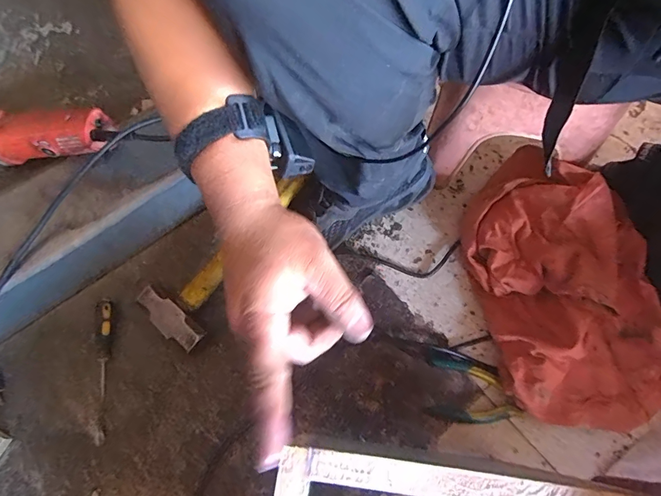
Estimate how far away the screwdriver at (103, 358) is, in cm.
51.0
